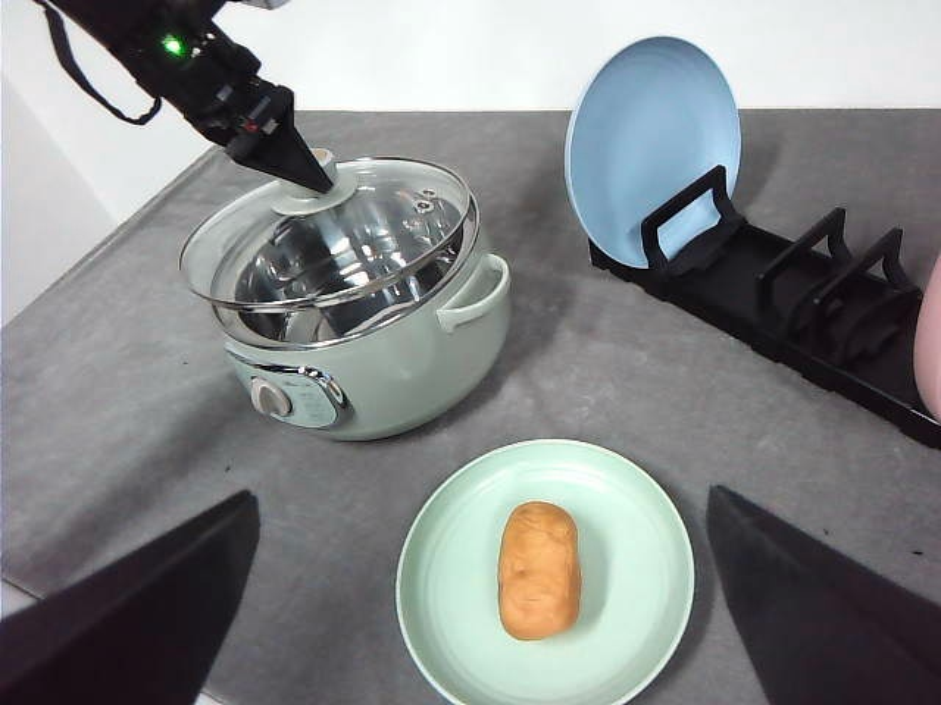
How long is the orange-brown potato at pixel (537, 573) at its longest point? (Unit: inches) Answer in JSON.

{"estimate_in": 3.4}

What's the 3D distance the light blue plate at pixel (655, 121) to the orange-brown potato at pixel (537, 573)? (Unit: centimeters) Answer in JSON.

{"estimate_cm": 42.7}

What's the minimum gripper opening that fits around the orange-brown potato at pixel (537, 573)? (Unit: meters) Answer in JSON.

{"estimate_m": 0.051}

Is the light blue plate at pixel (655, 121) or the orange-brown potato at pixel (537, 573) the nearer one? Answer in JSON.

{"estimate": "orange-brown potato"}

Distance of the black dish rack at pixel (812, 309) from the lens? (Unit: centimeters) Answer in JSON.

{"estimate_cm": 51.3}

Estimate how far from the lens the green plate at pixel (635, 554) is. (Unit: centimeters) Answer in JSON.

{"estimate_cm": 45.5}

